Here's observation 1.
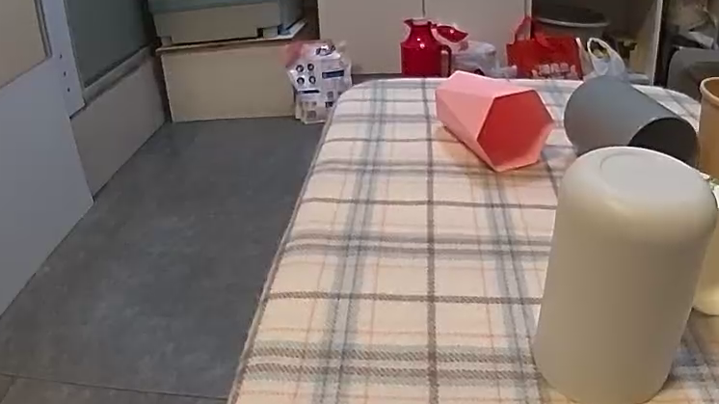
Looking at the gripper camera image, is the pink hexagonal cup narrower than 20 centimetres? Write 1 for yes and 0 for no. 1
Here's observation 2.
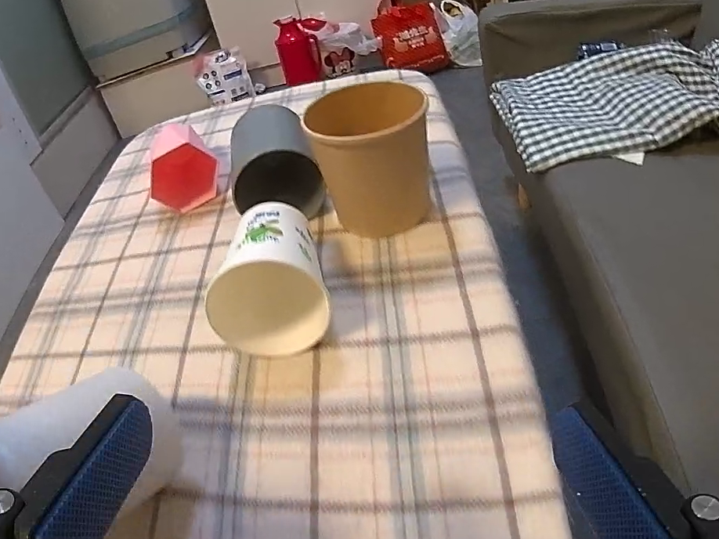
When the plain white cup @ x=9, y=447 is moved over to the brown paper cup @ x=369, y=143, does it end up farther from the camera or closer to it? Farther
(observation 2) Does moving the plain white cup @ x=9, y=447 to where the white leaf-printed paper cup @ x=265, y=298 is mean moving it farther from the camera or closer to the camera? Farther
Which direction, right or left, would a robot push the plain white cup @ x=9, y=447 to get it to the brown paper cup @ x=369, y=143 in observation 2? Right
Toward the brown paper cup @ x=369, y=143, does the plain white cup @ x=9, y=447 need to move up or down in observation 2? Up
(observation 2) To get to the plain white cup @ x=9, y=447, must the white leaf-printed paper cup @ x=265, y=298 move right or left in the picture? Left
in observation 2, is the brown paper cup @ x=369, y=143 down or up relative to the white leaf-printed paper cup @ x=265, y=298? Up
